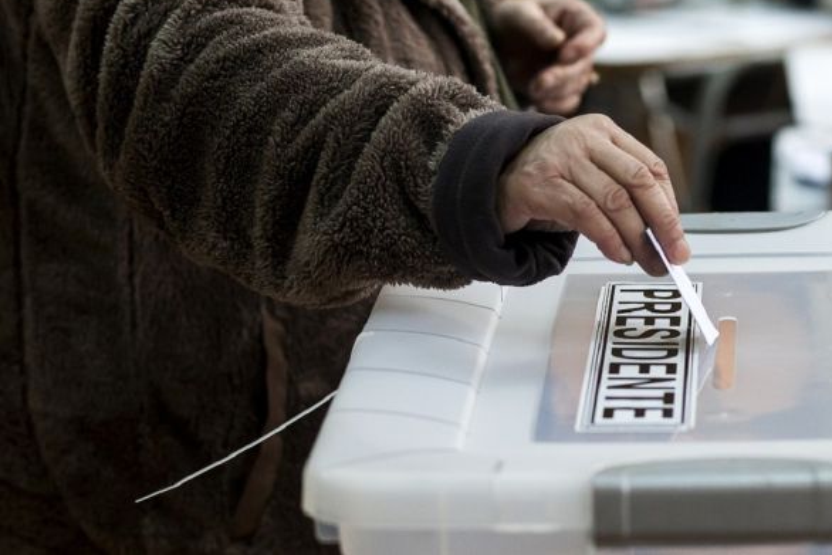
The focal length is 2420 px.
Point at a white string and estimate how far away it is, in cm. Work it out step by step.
Position in the image: (240, 450)
Opposite edges: (135, 501), (335, 393)
Apparent size = √((335 - 135)² + (501 - 393)²) = 227 px
Real size ≈ 14.7 cm
Depth = focal length × real size / apparent size = 2420 × 14.7 / 227 = 156.7 cm
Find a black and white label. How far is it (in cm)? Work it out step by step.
Position in the image: (641, 361)
Opposite edges: (631, 430), (650, 284)
Apparent size = √((650 - 631)² + (430 - 284)²) = 147 px
Real size ≈ 9.0 cm
Depth = focal length × real size / apparent size = 2420 × 9.0 / 147 = 148.2 cm
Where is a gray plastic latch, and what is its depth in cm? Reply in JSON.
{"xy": [721, 501], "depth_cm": 128.8}
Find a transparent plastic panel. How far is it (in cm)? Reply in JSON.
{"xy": [777, 366], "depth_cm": 146.9}
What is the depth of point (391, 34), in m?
1.82
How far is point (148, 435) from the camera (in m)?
1.85
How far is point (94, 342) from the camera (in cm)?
184.0
